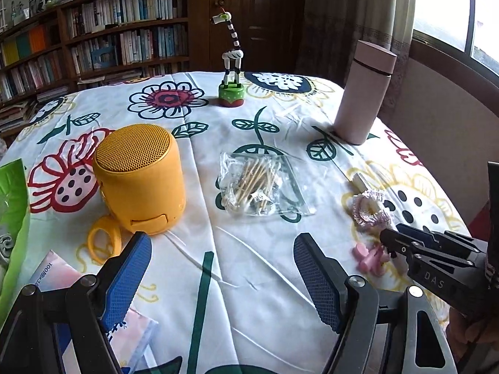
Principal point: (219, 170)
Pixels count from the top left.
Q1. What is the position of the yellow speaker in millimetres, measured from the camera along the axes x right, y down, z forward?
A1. (-55, 3, 145)

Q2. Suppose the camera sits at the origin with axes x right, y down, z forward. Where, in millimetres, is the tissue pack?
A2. (-52, 92, 103)

